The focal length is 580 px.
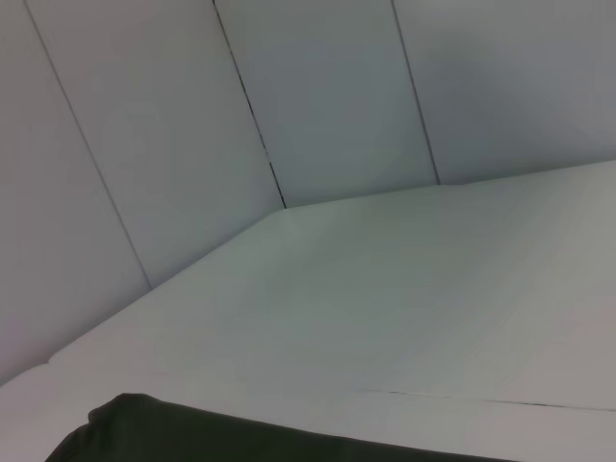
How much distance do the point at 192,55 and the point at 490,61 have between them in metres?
0.559

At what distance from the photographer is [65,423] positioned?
63.9 centimetres

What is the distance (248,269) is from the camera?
95.5 cm

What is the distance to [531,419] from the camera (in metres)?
0.406

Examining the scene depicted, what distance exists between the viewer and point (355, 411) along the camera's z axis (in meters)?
0.482

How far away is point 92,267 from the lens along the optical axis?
3.155 feet

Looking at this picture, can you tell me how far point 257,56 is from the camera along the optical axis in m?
1.160

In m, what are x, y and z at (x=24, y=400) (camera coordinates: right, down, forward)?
(-0.364, 0.211, 0.742)

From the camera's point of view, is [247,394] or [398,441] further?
[247,394]

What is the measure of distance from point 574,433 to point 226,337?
1.429ft

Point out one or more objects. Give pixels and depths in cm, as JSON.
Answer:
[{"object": "pale panelled wall", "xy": [318, 107], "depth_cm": 112.7}, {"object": "shirt", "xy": [192, 435], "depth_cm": 52.6}]

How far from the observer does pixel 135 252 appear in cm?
102.1

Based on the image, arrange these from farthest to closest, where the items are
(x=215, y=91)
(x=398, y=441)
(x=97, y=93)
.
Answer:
(x=215, y=91)
(x=97, y=93)
(x=398, y=441)

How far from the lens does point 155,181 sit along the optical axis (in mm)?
1057

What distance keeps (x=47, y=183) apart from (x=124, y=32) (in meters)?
0.307

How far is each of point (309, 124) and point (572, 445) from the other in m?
0.875

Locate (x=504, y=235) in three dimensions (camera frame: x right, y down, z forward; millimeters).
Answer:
(240, 2, 735)

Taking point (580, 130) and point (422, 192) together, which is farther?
point (422, 192)
